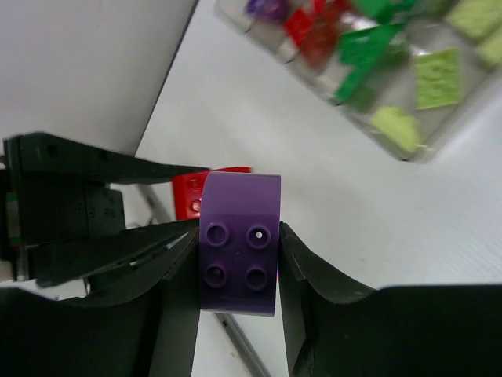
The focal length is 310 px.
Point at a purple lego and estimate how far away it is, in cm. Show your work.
Position in the image: (241, 202)
Endpoints: (235, 312), (242, 174)
Apparent size = √((242 - 235)² + (312 - 174)²) = 138 px
Real size ≈ 5.8 cm
Distance from the camera = focal length · real size / apparent size = 310 · 5.8 / 138 = 13.0 cm
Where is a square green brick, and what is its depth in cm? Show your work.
Position in the image: (438, 71)
Endpoints: (436, 52), (440, 106)
Apparent size = √((440 - 436)² + (106 - 52)²) = 54 px
Real size ≈ 4.9 cm
Distance from the camera = focal length · real size / apparent size = 310 · 4.9 / 54 = 28.1 cm
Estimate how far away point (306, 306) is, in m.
0.06
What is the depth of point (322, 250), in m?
0.36
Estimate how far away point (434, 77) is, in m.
0.27
